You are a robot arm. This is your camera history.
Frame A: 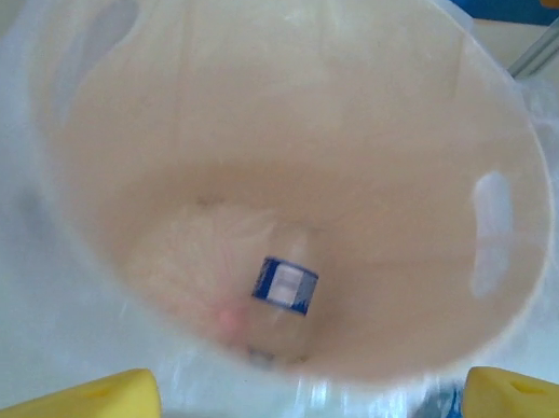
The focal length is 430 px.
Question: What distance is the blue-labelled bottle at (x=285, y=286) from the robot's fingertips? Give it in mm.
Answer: 333 millimetres

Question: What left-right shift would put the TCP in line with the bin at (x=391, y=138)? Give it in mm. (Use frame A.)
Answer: 66 millimetres right

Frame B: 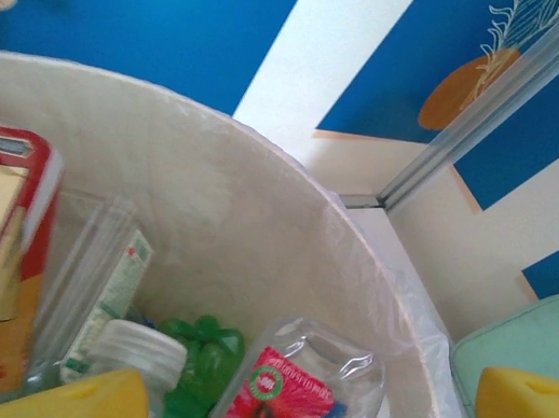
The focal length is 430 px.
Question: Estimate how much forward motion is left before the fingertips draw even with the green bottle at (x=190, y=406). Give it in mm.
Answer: 89 millimetres

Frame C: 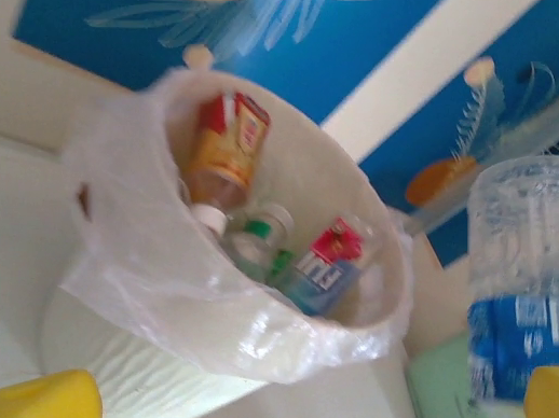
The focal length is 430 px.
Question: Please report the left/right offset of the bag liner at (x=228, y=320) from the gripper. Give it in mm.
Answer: 47 millimetres left

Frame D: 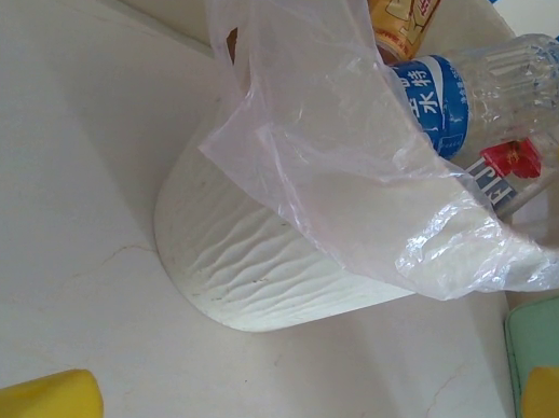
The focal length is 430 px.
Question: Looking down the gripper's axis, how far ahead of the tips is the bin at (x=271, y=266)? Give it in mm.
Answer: 194 millimetres

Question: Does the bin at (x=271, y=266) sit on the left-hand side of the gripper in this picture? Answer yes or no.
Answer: yes

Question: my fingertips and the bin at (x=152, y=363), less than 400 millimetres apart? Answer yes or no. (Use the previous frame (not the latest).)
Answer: yes

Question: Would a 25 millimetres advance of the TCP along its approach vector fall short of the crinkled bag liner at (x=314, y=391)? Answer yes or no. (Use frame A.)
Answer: yes

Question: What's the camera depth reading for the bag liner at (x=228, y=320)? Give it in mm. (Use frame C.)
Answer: 252 millimetres

